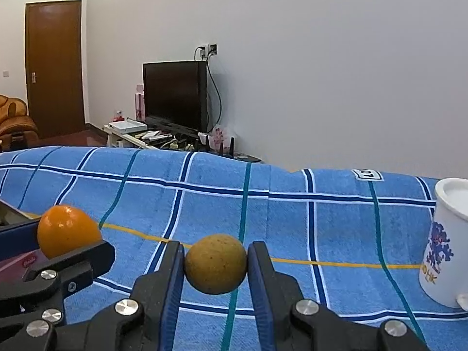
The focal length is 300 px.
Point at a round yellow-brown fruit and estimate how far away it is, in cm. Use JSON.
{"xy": [216, 262], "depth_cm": 11.1}
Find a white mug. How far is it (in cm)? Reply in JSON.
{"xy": [464, 254], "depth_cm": 17.2}
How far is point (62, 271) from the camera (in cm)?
11.7
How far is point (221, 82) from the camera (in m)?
1.770
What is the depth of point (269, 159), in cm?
160.0
